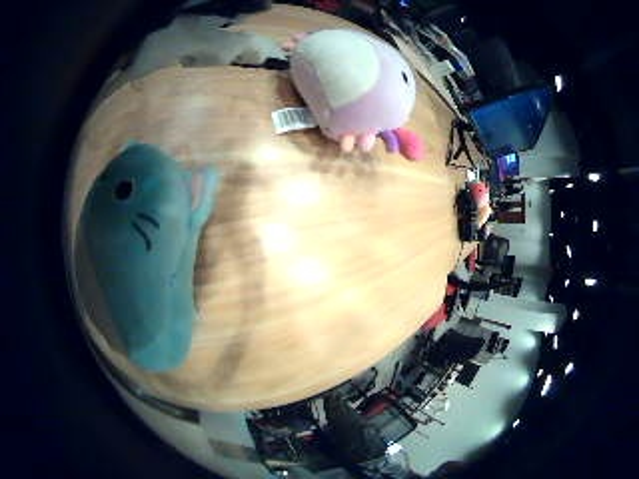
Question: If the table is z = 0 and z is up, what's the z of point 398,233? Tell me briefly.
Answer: Its height is 0.0 centimetres.

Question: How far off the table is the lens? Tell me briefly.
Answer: The camera is at 13.1 centimetres.

